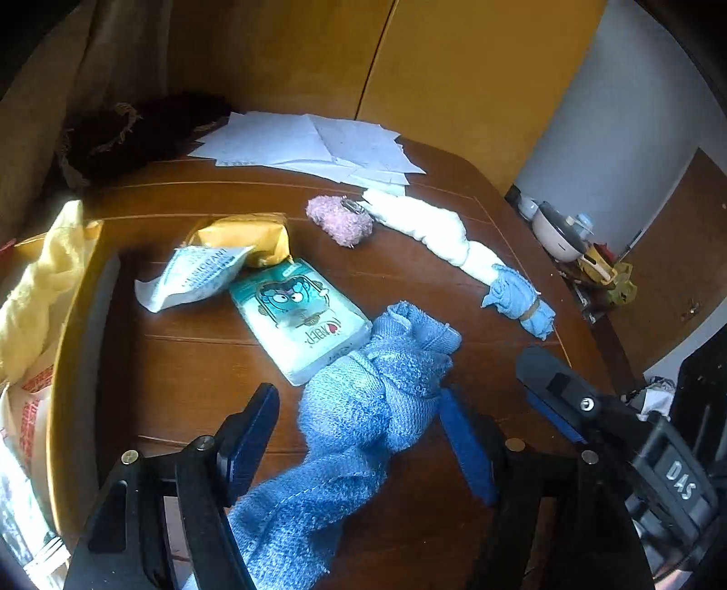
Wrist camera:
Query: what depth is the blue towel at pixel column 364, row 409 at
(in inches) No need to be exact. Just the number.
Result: 5
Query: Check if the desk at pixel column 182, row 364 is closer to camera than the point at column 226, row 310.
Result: Yes
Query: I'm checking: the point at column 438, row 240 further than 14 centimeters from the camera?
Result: Yes
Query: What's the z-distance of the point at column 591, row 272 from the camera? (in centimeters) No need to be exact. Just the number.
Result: 92
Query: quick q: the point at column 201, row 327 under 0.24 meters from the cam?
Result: Yes
